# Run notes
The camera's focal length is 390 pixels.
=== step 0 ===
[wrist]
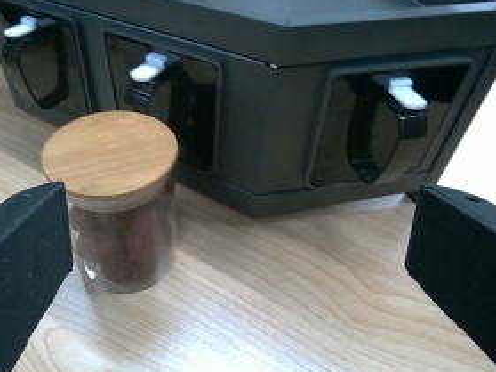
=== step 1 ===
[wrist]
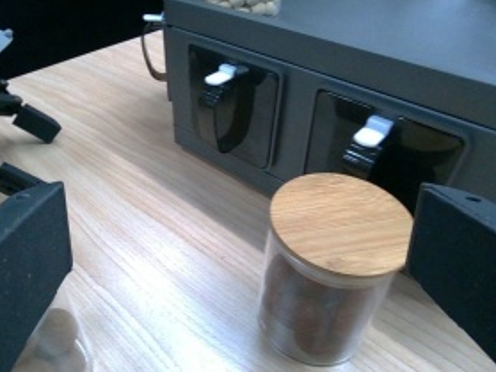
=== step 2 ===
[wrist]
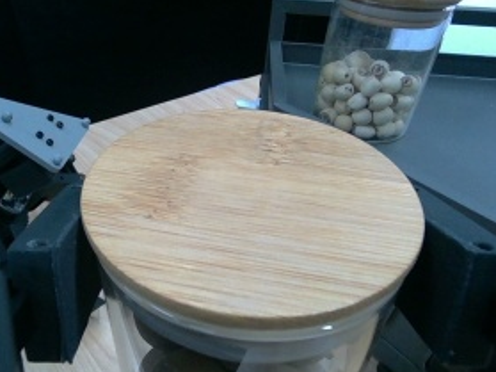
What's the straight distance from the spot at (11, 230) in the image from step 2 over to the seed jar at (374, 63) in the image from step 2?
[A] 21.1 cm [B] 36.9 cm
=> A
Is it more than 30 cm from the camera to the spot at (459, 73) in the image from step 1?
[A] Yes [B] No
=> B
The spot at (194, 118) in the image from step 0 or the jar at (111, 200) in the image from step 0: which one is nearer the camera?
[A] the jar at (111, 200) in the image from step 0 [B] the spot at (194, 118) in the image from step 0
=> A
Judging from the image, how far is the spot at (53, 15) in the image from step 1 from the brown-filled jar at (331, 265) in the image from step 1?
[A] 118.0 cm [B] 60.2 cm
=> A
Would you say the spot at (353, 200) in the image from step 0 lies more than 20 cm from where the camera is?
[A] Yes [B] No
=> A
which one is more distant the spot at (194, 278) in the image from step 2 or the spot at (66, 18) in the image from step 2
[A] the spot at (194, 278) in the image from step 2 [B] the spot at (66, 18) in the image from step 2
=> B
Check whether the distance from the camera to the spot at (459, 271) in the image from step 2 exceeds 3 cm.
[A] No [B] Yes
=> B
